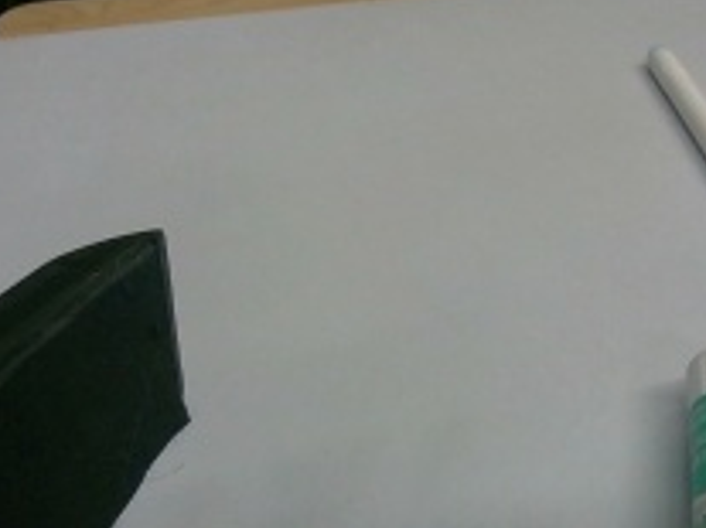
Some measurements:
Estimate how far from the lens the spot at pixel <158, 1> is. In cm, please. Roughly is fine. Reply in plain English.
The camera sees the spot at pixel <158, 1> at a depth of 45 centimeters.
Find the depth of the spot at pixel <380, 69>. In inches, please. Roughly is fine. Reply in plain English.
Along the camera's viewing axis, the spot at pixel <380, 69> is 13 inches out.
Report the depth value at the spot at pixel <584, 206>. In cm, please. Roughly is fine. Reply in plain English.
Relative to the camera, the spot at pixel <584, 206> sits at a depth of 26 centimeters.
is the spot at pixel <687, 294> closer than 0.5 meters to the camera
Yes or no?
yes
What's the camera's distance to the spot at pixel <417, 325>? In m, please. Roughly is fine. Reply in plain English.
In this image, the depth of the spot at pixel <417, 325> is roughly 0.22 meters.
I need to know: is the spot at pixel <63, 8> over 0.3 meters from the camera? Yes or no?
yes
